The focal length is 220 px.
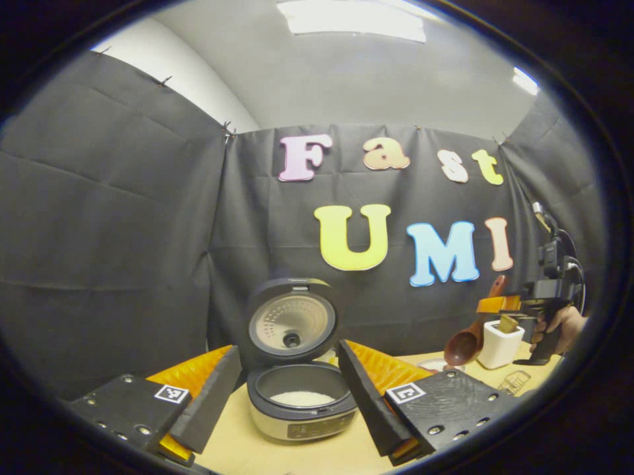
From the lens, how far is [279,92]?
2119mm

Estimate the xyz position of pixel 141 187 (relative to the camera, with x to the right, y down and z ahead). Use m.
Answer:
(-0.694, -0.239, 0.607)

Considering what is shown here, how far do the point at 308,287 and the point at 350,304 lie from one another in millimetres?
497

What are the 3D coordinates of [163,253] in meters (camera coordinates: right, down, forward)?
(-0.636, 0.074, 0.708)

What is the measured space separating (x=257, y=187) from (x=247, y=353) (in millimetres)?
982

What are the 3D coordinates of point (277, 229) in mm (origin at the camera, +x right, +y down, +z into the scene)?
(-186, -41, 986)

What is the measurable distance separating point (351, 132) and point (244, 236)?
0.925 meters

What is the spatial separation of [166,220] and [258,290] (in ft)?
2.084

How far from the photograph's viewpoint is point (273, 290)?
43.6 centimetres

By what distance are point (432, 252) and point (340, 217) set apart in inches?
18.72

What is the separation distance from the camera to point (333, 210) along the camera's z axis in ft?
3.227

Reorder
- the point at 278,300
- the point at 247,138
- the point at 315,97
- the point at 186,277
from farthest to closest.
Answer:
the point at 315,97
the point at 247,138
the point at 186,277
the point at 278,300

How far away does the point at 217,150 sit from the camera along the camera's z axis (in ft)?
3.620

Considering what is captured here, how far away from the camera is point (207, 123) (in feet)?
3.306

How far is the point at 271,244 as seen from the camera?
969 millimetres

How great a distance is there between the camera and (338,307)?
491 millimetres

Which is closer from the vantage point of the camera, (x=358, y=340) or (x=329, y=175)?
(x=358, y=340)

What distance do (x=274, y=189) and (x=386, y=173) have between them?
0.596 m

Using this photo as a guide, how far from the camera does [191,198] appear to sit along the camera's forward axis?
898 mm

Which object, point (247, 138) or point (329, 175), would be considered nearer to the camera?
point (329, 175)

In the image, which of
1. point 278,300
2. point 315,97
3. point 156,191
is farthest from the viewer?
point 315,97

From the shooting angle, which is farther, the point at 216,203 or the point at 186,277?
the point at 216,203

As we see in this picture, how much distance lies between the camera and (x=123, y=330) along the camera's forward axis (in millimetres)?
437
